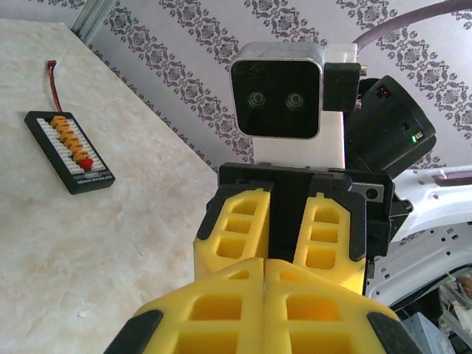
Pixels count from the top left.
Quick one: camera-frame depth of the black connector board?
~48.5 centimetres.
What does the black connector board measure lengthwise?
~14.5 centimetres.
